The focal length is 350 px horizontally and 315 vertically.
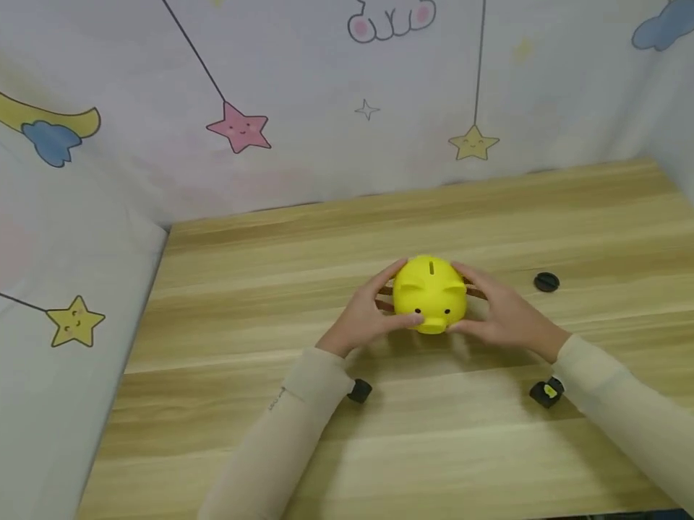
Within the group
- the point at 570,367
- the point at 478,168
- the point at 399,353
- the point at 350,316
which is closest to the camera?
the point at 570,367

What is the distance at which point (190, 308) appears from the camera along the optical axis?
0.675m

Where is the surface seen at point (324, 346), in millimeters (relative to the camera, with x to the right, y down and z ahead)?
(-28, 123, 460)

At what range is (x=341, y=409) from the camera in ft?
1.655

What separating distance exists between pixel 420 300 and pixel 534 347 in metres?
0.145

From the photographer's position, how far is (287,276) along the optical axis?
2.161ft

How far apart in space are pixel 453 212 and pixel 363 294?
286 millimetres

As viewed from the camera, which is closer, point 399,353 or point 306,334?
point 399,353

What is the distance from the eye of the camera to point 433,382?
501 millimetres

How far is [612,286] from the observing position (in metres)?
0.512

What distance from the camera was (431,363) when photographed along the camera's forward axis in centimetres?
51.9

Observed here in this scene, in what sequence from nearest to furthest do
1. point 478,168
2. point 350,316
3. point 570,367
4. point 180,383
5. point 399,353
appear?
1. point 570,367
2. point 350,316
3. point 399,353
4. point 180,383
5. point 478,168

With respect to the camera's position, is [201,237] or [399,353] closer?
[399,353]

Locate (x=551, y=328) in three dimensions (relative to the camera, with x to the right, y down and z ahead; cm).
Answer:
(24.2, 9.1, 40.0)

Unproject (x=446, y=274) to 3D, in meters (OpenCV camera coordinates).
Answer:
(0.129, 0.021, 0.445)

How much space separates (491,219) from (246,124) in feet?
1.509

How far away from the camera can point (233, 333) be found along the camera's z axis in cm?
62.6

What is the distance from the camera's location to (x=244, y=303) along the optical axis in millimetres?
653

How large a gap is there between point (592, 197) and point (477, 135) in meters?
0.241

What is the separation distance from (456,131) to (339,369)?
1.568 ft

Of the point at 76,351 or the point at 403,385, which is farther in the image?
the point at 76,351

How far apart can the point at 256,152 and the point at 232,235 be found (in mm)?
195

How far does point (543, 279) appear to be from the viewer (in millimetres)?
552
